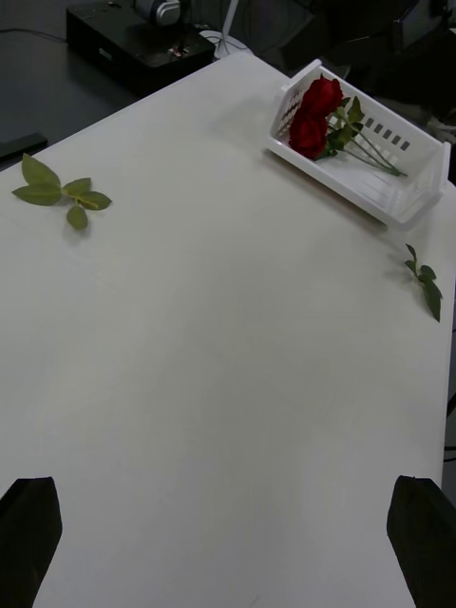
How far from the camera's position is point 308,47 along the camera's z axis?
1.093 feet

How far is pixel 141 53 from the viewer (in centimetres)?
194.3

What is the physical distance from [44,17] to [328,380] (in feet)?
8.916

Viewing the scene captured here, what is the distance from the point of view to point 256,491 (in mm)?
397

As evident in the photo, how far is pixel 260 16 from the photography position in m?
3.230

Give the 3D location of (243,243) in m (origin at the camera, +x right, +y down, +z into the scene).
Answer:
(0.028, -0.097, 0.599)

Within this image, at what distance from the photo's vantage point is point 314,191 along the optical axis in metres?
0.754

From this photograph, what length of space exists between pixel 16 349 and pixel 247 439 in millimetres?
270

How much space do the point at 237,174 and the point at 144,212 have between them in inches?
8.75

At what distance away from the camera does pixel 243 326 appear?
1.671 ft

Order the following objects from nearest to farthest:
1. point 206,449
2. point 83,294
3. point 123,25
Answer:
point 206,449
point 83,294
point 123,25

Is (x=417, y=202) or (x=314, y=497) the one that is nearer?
(x=314, y=497)

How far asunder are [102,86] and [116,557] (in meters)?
2.254

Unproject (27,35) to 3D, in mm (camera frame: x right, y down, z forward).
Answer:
(-1086, -1470, 2012)

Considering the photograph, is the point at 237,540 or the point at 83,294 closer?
the point at 237,540

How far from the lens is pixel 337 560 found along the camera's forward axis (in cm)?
38.7

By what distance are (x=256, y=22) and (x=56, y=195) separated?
345.7 cm

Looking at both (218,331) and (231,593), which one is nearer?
(231,593)

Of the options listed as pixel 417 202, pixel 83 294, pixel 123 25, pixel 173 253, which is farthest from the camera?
pixel 123 25

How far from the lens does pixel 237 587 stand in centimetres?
34.3

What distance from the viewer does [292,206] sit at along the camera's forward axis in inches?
27.54

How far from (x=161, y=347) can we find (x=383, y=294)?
41.0 centimetres

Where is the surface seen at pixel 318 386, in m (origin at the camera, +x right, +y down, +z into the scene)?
(0.124, 0.110, 0.498)
